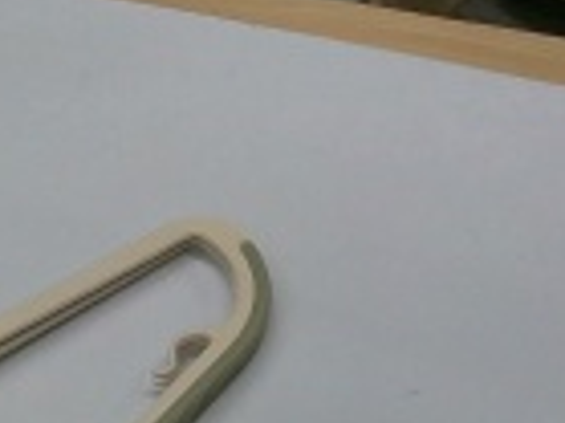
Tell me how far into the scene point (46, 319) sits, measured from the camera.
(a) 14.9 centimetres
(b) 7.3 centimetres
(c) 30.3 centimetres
c

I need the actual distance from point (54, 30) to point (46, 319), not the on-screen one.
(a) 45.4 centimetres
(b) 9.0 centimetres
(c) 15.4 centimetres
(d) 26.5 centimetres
d

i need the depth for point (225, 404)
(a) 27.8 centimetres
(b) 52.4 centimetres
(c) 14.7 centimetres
a

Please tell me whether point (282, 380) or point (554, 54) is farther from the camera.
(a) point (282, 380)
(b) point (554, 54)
b

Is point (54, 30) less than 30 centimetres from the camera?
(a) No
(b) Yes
a

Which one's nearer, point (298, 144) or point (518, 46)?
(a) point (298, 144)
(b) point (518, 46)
a

